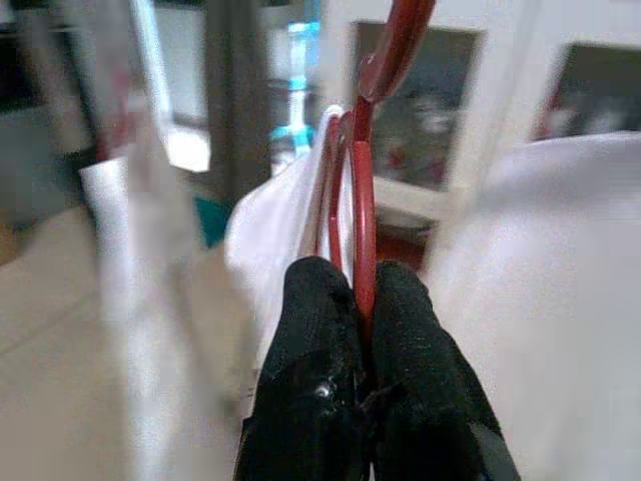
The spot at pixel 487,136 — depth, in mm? 742 mm
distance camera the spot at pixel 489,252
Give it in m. 0.353 m
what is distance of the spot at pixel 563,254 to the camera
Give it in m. 0.301 m
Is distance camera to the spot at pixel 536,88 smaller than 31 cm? No
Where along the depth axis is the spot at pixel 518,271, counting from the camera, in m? 0.335 m
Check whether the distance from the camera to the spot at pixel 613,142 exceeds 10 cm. Yes
